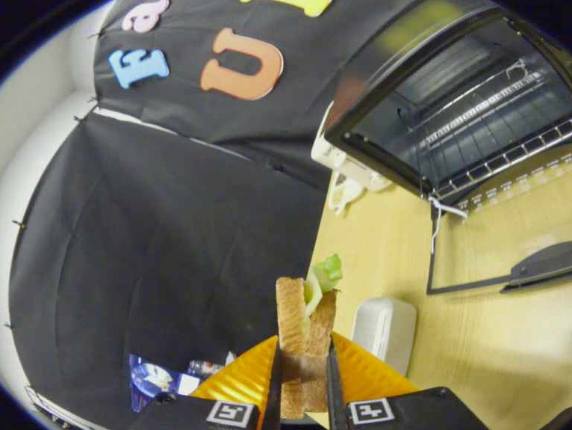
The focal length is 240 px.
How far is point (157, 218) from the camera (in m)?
0.781
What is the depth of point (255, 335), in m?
0.860
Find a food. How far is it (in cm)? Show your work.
Pixel: (306, 333)
Endpoints: (278, 336), (330, 336)
Size in pixels = 330 − 278 = 52 px
True size ≈ 2.7 cm
Depth = focal length × true size / size in pixels = 240 × 2.7 / 52 = 12.5 cm
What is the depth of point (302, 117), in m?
0.681
